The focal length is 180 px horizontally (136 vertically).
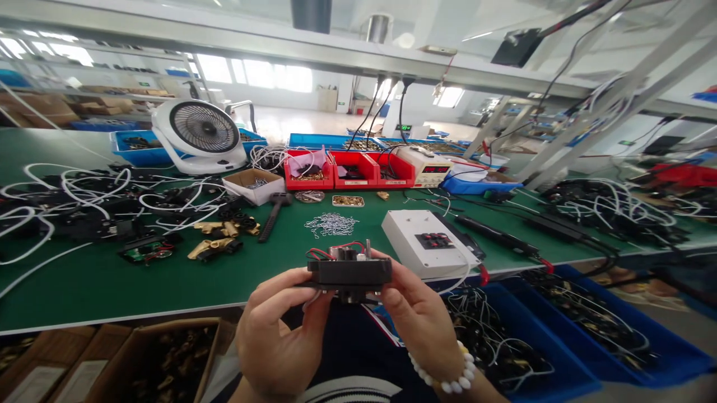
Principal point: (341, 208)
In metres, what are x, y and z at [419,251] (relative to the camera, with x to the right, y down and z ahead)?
(0.152, 0.111, 0.346)

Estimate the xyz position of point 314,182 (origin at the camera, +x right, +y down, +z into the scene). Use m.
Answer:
(-0.092, -0.120, 0.609)

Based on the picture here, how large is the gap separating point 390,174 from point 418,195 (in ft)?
0.606

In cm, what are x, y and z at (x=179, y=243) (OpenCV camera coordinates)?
(-33.4, 9.6, 36.3)

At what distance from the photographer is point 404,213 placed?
0.454m

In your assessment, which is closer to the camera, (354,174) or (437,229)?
(437,229)

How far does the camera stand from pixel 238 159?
74.7 centimetres

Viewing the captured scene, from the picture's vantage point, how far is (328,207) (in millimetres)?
562

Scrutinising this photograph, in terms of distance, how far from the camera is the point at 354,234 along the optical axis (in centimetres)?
45.8

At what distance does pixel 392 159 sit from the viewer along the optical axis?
779mm

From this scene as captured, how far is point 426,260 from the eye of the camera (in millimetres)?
325

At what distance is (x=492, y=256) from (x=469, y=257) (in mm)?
194

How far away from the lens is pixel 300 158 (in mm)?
664

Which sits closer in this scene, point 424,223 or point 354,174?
point 424,223

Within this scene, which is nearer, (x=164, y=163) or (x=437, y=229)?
(x=437, y=229)

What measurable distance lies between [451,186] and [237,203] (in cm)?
77.5

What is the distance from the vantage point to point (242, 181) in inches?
23.27

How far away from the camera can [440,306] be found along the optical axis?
15.8cm

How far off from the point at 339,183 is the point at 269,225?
1.006 ft

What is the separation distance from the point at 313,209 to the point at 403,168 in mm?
439

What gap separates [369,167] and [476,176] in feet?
1.363
